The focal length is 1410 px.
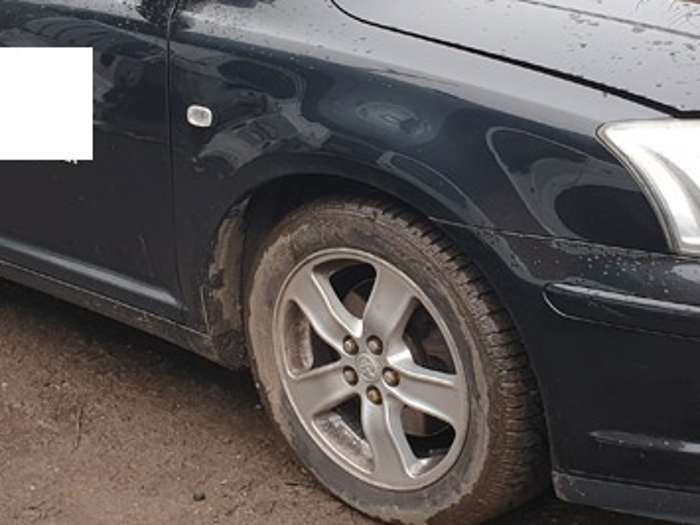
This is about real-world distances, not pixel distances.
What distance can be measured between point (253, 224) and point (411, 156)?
1.79 ft

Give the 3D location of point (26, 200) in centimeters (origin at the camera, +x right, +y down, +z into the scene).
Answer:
(-76, -15, 335)

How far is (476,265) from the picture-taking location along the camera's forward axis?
8.05ft

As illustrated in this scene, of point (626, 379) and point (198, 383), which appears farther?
point (198, 383)

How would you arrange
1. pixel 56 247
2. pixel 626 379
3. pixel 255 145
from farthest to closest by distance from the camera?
pixel 56 247 > pixel 255 145 > pixel 626 379

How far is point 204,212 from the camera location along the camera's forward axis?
2911 millimetres

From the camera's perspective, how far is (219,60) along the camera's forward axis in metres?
2.80

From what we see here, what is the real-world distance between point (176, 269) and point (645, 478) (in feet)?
3.75

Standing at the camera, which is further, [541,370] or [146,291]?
[146,291]

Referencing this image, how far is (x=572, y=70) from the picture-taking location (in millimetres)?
2380

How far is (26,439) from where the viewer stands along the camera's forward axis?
3274 millimetres

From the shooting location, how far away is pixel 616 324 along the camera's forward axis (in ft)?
7.49

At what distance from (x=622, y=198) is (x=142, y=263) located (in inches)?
49.5

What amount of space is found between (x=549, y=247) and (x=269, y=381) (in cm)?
86

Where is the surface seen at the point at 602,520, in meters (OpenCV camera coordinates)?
(0.50, 0.51, 2.83)

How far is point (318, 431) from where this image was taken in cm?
291

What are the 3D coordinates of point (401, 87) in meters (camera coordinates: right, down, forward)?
(0.09, -0.31, 2.50)

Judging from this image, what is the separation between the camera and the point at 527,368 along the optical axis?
2.48 metres

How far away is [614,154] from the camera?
2.25m

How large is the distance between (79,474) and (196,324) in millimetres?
404

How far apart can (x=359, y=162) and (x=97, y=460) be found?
103 cm

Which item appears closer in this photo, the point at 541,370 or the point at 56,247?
the point at 541,370

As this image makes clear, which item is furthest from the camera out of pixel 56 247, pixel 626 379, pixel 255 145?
pixel 56 247
